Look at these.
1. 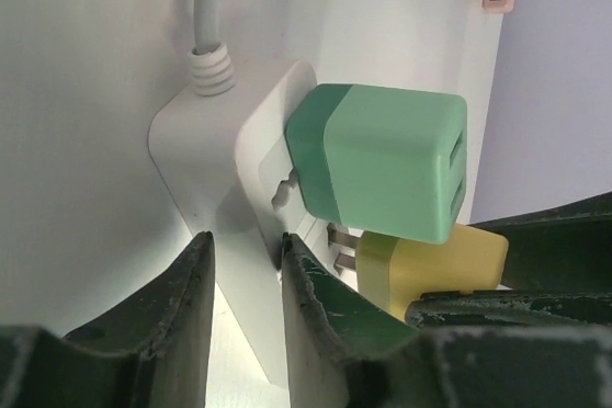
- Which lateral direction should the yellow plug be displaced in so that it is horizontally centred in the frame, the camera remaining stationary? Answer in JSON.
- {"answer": "left"}
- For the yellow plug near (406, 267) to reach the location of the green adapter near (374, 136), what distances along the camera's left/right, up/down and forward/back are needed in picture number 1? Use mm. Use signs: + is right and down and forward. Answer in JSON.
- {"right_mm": -17, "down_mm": -39, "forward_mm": -27}
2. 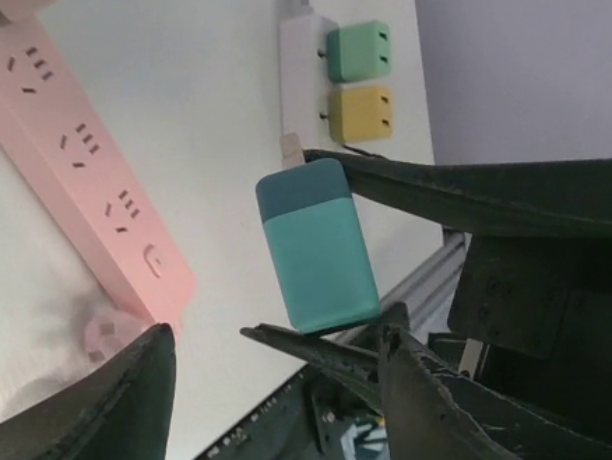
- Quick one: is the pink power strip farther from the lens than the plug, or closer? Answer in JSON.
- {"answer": "closer"}
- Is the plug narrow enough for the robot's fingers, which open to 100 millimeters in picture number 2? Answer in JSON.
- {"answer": true}
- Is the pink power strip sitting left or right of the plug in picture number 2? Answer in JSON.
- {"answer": "left"}
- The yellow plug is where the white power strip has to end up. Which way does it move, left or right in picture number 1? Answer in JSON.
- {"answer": "right"}
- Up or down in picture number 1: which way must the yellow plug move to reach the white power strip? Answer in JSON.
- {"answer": "up"}
